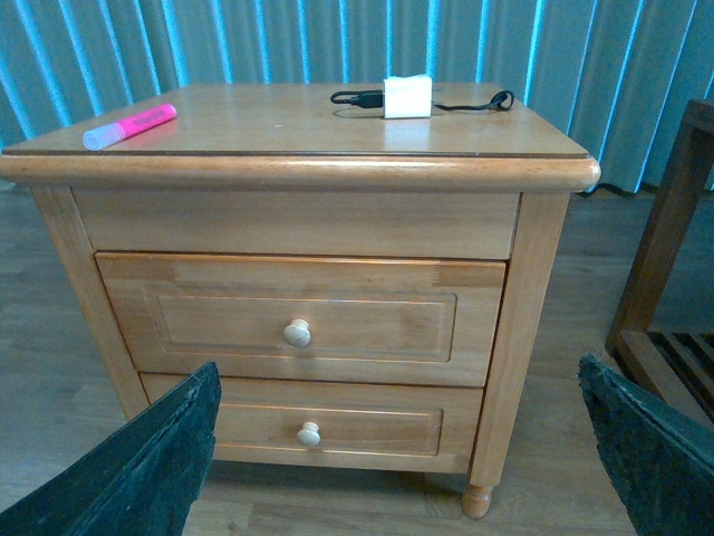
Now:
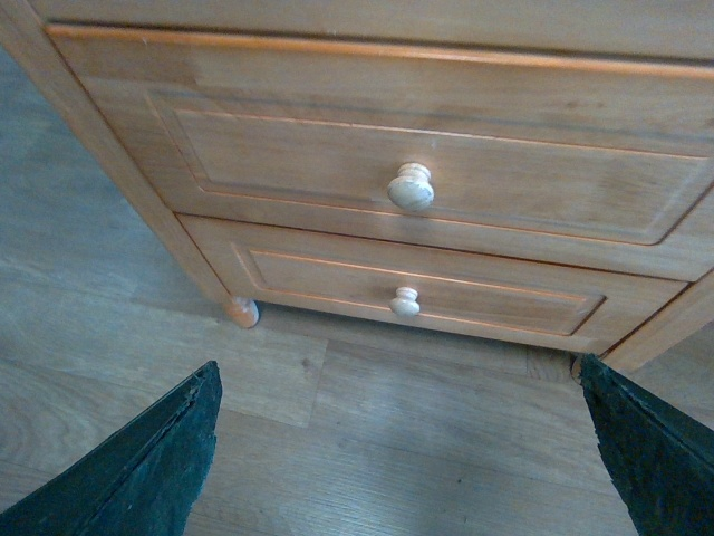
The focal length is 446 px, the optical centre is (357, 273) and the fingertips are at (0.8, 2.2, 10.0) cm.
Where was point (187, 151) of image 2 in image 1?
[160, 322]
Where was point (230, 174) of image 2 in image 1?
[186, 337]
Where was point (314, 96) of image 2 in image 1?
[240, 283]
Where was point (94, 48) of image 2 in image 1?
[120, 263]
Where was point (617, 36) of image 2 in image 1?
[377, 248]
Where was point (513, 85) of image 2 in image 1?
[339, 272]
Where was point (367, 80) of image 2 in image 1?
[268, 273]
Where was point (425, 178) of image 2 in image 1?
[304, 326]
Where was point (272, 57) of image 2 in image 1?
[219, 263]
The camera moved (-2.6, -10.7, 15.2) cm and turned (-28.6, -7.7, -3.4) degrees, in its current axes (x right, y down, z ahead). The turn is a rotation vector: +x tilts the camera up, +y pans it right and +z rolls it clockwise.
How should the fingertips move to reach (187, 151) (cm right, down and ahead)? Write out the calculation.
Same point in image 1: (160, 322)
Lens distortion: small
Without the rotation = (160, 322) rotated by (28.6, 7.7, 3.4) degrees = (221, 82)
Disparity in y = 82 - 151 = -69 px
Pixels from centre = 82 - 273 = -191 px
Depth = (focal length * move down - pixels from centre * move ahead) / disparity = (446 * (-10.7) - (-191) * 15.2) / (-69) = (-4772.2 - (-2903.2)) / (-69) = -1869 / (-69) = 27.1 cm
Right of the camera = (x - centre x) * depth / focal length = (187 - 357) * 27.1 / 446 = -10.3 cm
Down from the camera = (y - centre y) * depth / focal length = (151 - 273) * 27.1 / 446 = -7.4 cm
From the fingertips = (right, down, depth) - fingertips = (-10.3, -7.4, 27.1) - (0.8, 2.2, 10.0) = (-11.1, -9.6, 17.1) cm
If I closed now, would that point be between the fingertips? no
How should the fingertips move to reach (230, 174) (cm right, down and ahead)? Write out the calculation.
Same point in image 1: (186, 337)
Lens distortion: small
Without the rotation = (186, 337) rotated by (28.6, 7.7, 3.4) degrees = (248, 100)
Disparity in y = 100 - 174 = -74 px
Pixels from centre = 100 - 273 = -173 px
Depth = (focal length * move down - pixels from centre * move ahead) / disparity = (446 * (-10.7) - (-173) * 15.2) / (-74) = (-4772.2 - (-2629.6)) / (-74) = -2142.6 / (-74) = 29.0 cm
Right of the camera = (x - centre x) * depth / focal length = (230 - 357) * 29.0 / 446 = -8.3 cm
Down from the camera = (y - centre y) * depth / focal length = (174 - 273) * 29.0 / 446 = -6.4 cm
From the fingertips = (right, down, depth) - fingertips = (-8.3, -6.4, 29.0) - (0.8, 2.2, 10.0) = (-9.1, -8.6, 19.0) cm
If I closed now, would that point be between the fingertips? no
